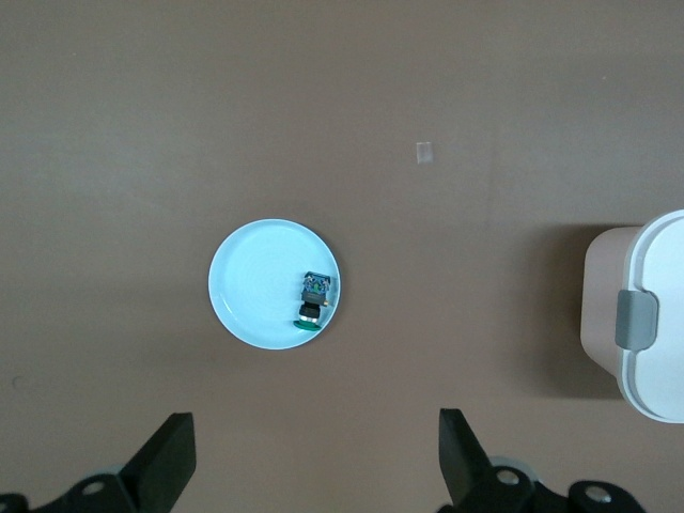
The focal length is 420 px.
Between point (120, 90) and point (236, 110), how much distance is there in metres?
0.164

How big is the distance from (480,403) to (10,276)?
0.713 meters

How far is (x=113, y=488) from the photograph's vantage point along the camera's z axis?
4.01 inches

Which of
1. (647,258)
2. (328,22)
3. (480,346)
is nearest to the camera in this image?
(647,258)

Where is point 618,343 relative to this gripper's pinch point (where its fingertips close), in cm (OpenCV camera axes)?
(31.0, 2.8, 28.6)

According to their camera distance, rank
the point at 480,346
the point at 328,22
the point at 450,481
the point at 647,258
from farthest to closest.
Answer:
the point at 480,346 > the point at 328,22 > the point at 647,258 > the point at 450,481

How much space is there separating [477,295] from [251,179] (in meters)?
0.360

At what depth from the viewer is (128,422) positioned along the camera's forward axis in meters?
0.618

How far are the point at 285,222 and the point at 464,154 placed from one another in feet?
0.868

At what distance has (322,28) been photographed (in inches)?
21.96

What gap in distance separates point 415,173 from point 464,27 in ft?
0.676

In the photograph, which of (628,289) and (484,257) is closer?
(628,289)

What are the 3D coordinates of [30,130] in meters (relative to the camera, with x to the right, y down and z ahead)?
(-0.442, -0.183, 0.576)

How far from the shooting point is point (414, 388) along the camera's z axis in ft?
1.995

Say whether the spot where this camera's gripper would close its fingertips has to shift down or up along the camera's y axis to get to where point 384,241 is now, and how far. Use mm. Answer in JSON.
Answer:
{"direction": "up", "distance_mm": 91}

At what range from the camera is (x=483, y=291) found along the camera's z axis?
0.593m

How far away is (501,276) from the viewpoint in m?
0.590

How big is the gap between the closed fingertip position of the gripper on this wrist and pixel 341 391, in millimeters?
464

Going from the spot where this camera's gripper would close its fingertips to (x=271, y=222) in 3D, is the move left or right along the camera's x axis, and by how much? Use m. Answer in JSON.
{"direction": "left", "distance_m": 0.091}

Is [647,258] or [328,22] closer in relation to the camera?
[647,258]

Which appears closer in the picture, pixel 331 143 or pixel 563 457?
pixel 331 143

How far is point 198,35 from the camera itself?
22.05 inches

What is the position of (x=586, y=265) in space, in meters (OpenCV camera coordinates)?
(0.331, 0.006, 0.565)

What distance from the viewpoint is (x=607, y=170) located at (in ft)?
1.884

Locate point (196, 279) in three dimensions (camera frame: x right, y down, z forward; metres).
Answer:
(-0.215, 0.026, 0.595)

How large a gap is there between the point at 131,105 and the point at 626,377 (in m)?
0.708

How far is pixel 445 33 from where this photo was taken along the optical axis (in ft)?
1.828
